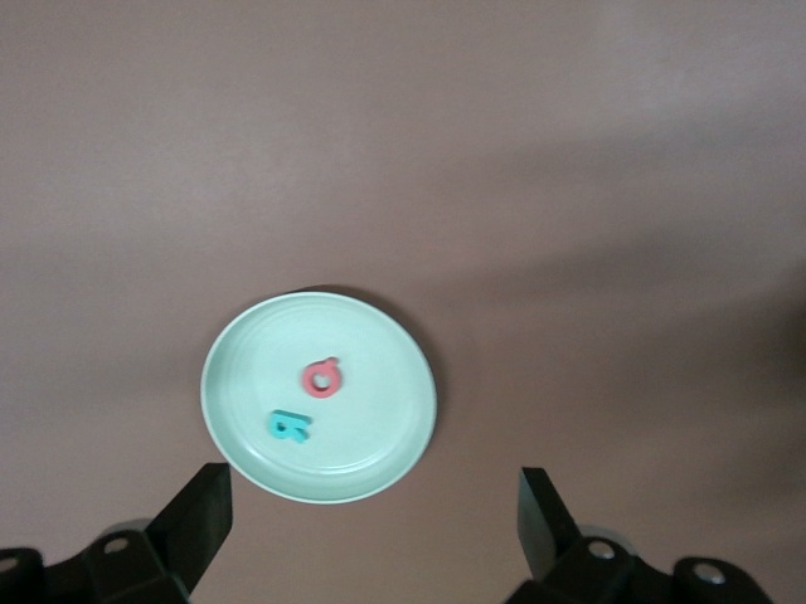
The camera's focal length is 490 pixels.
Input: Would packing the teal letter away shrink the tally of items right of the gripper in the camera's view?
A. yes B. no
Output: B.
Input: Should a hand pushing the teal letter toward the gripper rest on its right side, camera's view?
A. no B. yes
Output: A.
